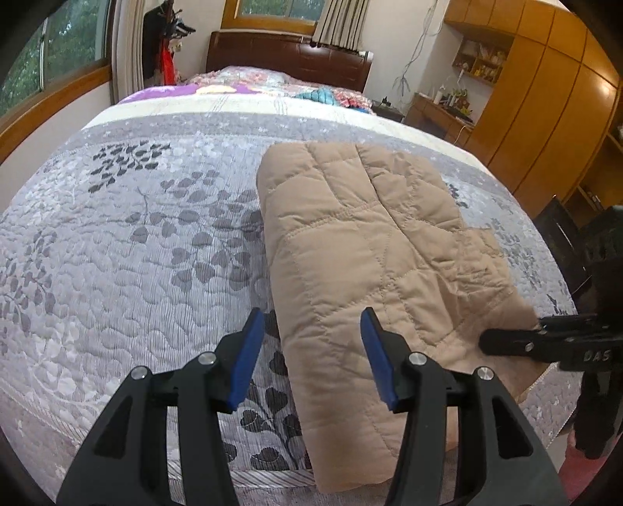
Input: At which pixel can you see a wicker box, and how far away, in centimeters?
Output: I can't see the wicker box here.
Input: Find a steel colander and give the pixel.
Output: I can't see the steel colander here.
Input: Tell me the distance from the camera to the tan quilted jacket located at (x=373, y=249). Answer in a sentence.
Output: It's about 15 centimeters away.
